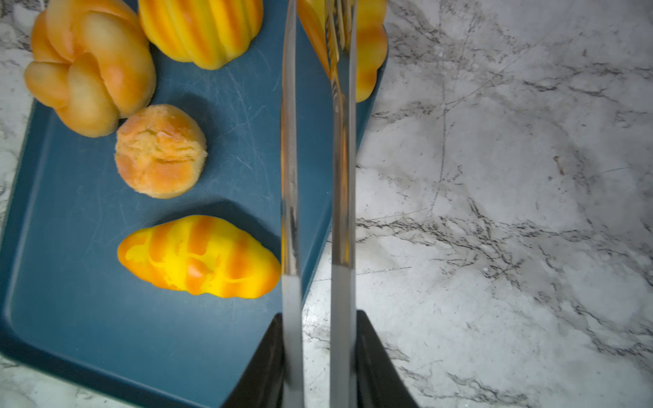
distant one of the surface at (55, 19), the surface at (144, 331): the surface at (144, 331)
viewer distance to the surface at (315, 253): 0.209 metres
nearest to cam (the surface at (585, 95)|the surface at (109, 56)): the surface at (109, 56)
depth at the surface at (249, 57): 0.197 metres
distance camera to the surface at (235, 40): 0.176 metres
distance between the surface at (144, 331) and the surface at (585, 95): 0.454 metres
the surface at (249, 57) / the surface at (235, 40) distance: 0.022 metres
